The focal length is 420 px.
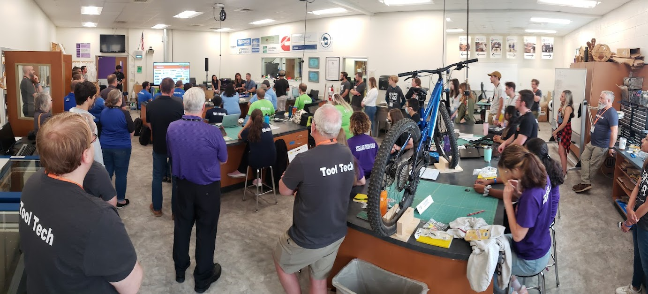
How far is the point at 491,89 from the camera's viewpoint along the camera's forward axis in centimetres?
1603

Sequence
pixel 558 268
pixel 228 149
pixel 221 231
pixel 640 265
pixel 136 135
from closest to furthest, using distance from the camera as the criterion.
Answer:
1. pixel 640 265
2. pixel 558 268
3. pixel 221 231
4. pixel 228 149
5. pixel 136 135

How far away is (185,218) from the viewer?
3137 mm

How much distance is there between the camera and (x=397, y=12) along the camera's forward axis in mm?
9805

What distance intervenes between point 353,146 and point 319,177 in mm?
1449

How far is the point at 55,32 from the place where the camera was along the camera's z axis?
14422 mm

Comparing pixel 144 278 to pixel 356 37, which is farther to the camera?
pixel 356 37

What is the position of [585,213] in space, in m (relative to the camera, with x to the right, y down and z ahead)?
(3.21, 0.81, 5.09)

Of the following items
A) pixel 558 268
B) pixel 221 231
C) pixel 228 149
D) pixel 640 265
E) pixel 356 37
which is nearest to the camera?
pixel 640 265

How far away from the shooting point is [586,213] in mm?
5090

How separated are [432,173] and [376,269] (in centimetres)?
139

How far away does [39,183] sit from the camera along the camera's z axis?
1.41 metres

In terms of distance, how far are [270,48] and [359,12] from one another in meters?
4.62

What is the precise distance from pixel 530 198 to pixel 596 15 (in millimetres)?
8718

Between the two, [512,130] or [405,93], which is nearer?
[512,130]

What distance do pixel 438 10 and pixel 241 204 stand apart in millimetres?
6554

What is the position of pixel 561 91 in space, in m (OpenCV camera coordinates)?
(4.66, -1.09, 8.14)

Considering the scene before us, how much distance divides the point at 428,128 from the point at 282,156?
283cm

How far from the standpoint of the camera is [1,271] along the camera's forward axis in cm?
204

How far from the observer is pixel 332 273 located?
3.07m

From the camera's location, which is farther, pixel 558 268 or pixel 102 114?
pixel 102 114

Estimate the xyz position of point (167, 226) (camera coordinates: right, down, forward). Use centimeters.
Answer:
(-170, 86, 449)

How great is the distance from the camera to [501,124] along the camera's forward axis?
6.44 m
